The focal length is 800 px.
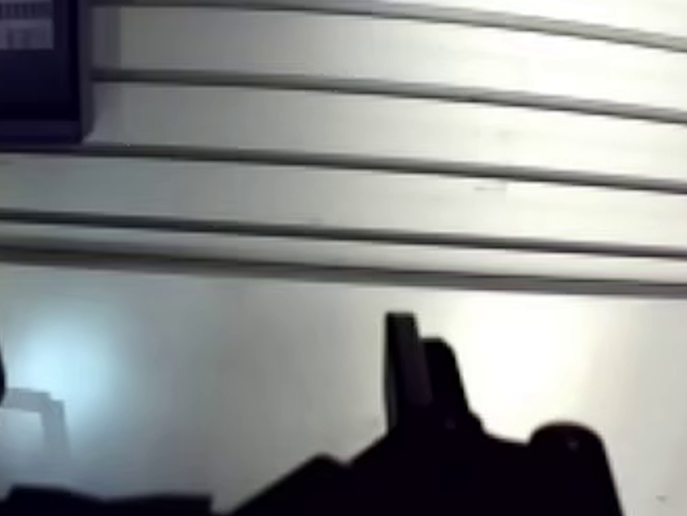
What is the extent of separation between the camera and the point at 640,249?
55.3cm

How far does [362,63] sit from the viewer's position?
49.2 cm

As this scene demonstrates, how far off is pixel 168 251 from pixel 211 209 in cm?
4.4

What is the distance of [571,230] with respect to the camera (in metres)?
0.541

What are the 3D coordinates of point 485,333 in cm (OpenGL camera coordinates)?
(10.0, -5.3, -55.6)

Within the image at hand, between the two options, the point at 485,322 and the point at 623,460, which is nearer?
the point at 485,322

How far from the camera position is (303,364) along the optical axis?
56.5 cm

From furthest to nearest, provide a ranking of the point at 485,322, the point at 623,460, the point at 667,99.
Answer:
1. the point at 623,460
2. the point at 485,322
3. the point at 667,99

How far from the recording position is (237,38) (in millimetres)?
483

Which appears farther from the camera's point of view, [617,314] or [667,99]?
[617,314]

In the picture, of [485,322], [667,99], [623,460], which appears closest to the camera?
[667,99]

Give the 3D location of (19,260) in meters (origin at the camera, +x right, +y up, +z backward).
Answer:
(-0.225, -0.002, -0.526)

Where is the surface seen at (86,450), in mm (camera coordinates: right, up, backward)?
(-199, -150, -588)

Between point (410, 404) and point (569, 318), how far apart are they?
1.484 feet

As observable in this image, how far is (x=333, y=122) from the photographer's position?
19.93 inches

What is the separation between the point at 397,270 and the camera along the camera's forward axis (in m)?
0.546

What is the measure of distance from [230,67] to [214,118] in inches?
1.37

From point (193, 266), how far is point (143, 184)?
65mm

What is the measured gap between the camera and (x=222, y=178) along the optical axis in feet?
1.702

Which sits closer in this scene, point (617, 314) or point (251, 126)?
point (251, 126)

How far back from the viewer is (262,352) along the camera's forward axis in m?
0.561

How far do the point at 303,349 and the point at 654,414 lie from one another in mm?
282

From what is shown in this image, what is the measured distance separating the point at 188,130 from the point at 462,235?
0.195 m
